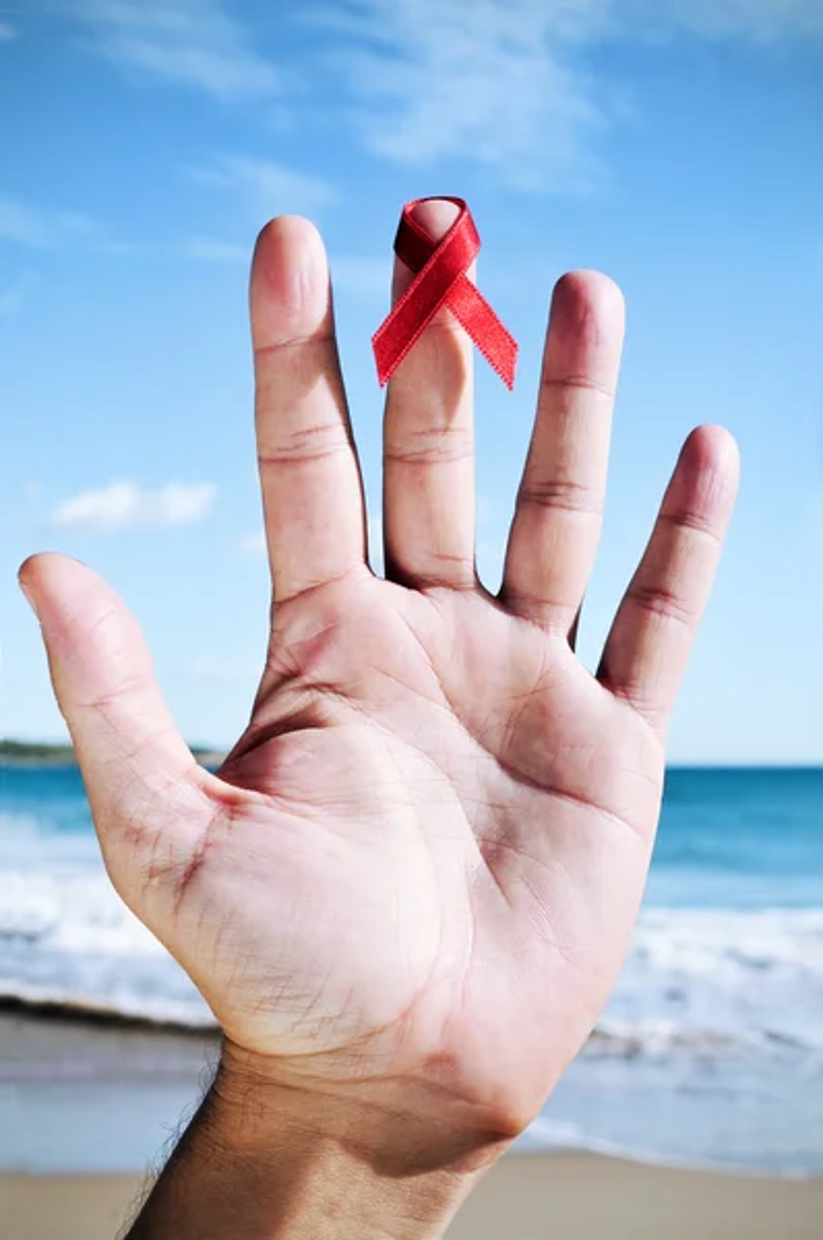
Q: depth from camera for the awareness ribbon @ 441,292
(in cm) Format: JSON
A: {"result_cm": 44.2}
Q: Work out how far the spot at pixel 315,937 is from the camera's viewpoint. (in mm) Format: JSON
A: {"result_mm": 417}
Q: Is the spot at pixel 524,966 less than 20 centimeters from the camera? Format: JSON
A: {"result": false}
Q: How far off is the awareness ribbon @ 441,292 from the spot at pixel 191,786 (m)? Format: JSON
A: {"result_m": 0.114}
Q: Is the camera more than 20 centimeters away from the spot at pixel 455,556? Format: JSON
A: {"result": true}
